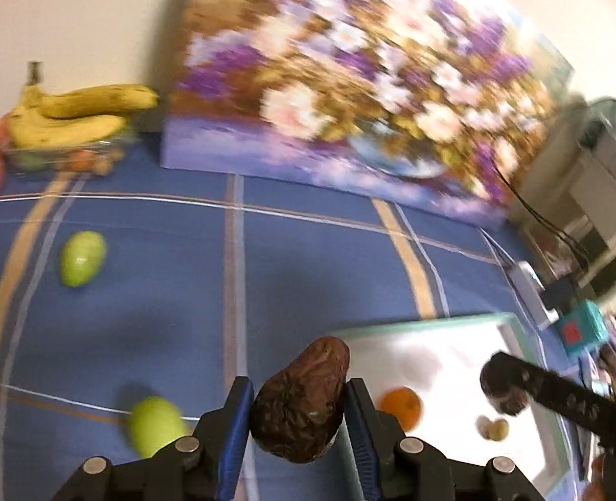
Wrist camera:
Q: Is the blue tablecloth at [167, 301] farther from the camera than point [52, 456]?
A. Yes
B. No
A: A
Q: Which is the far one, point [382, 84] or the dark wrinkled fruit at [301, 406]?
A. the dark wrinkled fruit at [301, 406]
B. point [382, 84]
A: B
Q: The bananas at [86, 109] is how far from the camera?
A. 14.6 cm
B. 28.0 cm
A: B
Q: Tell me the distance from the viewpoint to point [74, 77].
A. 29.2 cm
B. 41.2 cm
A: A
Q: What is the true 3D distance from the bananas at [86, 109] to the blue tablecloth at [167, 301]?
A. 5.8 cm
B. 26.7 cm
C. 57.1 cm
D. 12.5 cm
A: B
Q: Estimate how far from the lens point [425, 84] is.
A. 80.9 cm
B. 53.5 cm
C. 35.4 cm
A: C
